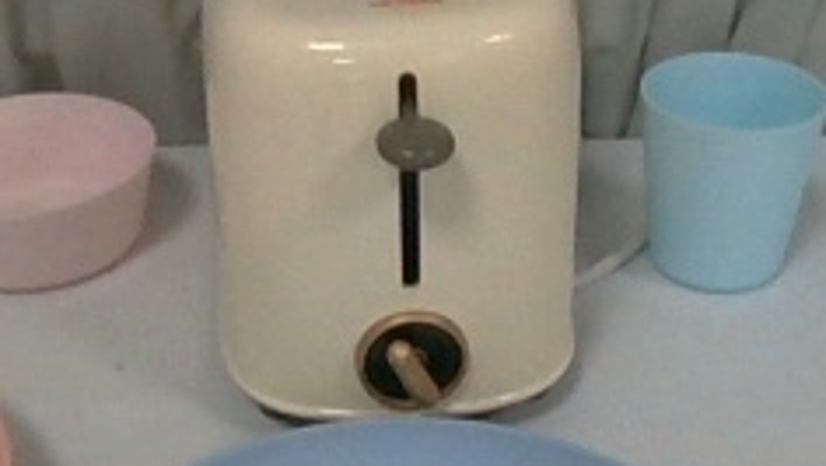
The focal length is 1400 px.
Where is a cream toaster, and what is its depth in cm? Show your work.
Pixel: (393, 113)
Endpoints: (211, 139), (578, 122)
Span in pixels = √((578 − 211)² + (139 − 122)²) = 367 px
True span ≈ 12.5 cm
Distance = focal length × true span ÷ span in pixels = 1400 × 12.5 ÷ 367 = 47.7 cm
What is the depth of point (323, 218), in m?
0.465
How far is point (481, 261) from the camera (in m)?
0.479
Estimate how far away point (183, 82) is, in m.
0.686
